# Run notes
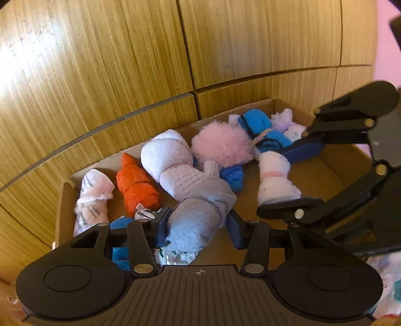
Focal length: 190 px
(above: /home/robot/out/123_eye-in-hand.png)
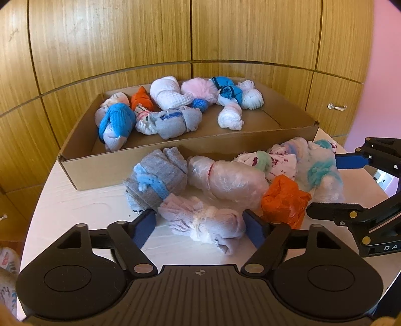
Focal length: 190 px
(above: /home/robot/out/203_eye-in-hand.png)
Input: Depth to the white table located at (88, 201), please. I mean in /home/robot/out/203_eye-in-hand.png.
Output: 173 mm
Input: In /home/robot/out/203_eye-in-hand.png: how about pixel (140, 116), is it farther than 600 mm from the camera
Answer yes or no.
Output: no
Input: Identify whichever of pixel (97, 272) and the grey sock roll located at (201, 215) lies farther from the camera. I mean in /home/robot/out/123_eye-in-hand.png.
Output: the grey sock roll located at (201, 215)
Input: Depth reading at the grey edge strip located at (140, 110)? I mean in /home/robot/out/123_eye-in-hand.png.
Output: 191 mm
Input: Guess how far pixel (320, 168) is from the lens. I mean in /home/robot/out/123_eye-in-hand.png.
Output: 193 mm
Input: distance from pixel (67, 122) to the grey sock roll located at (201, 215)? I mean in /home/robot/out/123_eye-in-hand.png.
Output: 167 mm
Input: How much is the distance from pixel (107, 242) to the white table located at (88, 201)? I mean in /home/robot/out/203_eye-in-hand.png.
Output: 119 mm
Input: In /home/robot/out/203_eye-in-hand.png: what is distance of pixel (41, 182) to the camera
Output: 398 mm
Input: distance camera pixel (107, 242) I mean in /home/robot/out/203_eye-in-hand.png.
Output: 81 mm
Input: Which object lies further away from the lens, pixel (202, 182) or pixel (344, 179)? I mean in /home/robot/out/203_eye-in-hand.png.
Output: pixel (344, 179)
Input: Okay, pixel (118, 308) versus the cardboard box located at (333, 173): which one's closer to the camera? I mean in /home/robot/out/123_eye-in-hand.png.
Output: pixel (118, 308)
